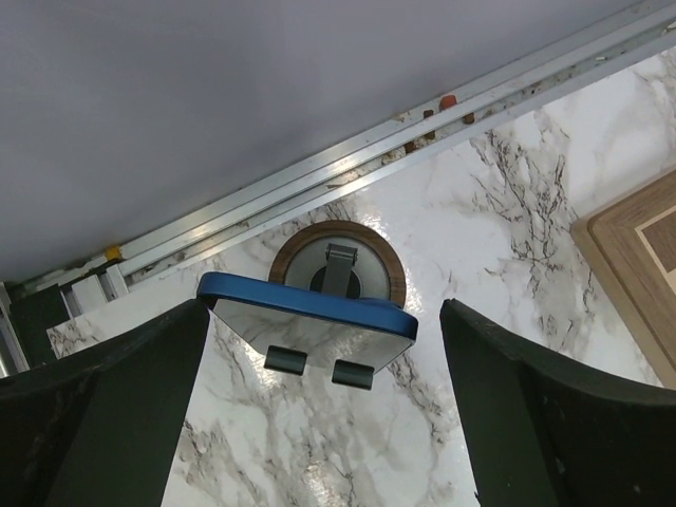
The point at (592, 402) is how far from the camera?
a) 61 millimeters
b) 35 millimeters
a)
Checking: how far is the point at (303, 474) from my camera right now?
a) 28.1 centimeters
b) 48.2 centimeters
a)
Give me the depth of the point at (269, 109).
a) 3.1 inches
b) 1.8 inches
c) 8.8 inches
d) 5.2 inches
c)
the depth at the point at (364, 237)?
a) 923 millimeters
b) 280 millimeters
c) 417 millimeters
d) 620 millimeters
b)
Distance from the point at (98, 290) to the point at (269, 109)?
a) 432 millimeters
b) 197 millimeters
b)
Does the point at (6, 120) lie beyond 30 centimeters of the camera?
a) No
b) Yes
a)
